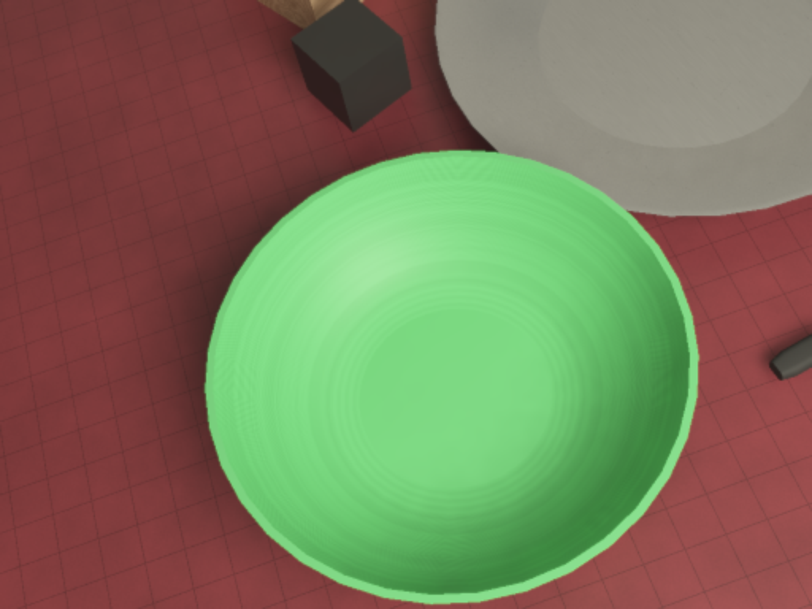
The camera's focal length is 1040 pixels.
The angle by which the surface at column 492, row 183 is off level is 58 degrees.
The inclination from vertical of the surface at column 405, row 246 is 51 degrees.
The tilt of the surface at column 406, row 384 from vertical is 90 degrees.
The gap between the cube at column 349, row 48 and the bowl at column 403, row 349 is 5.6 centimeters.
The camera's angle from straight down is 28 degrees.
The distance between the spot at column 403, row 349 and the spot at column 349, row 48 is 14.4 centimeters.
